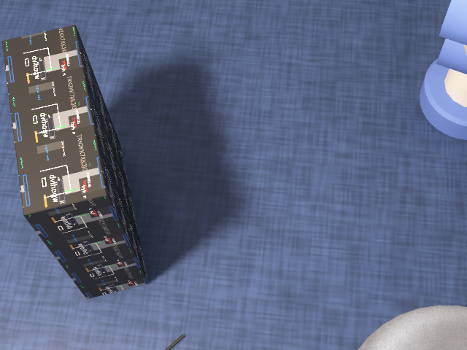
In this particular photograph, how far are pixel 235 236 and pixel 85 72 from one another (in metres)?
0.243

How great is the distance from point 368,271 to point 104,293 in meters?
0.265

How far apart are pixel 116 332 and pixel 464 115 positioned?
42.2cm

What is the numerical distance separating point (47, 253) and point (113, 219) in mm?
199

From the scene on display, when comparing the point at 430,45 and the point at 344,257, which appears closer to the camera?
the point at 344,257

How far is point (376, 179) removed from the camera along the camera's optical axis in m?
0.766

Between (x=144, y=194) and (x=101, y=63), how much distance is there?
183mm

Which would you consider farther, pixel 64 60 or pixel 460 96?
pixel 460 96

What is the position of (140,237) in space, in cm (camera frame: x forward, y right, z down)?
(74.7, -9.7, 6.5)

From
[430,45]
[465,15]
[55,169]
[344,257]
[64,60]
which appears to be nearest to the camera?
[465,15]

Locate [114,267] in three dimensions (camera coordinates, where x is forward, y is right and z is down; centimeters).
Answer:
(66.2, -11.0, 8.5)

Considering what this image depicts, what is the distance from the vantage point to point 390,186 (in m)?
0.761

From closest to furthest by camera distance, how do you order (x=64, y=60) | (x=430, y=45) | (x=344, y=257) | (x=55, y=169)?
1. (x=55, y=169)
2. (x=64, y=60)
3. (x=344, y=257)
4. (x=430, y=45)

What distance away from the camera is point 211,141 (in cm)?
79.5

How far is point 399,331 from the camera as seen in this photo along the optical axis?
677 mm

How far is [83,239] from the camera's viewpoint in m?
0.594

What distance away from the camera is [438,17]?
859 millimetres

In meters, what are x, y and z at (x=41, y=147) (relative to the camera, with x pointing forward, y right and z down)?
(0.556, -0.148, -0.021)

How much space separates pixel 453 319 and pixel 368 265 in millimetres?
96

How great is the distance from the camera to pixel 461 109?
760mm

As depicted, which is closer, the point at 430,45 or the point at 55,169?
the point at 55,169

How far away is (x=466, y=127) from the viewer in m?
0.756

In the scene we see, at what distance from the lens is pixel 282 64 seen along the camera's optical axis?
0.838 metres
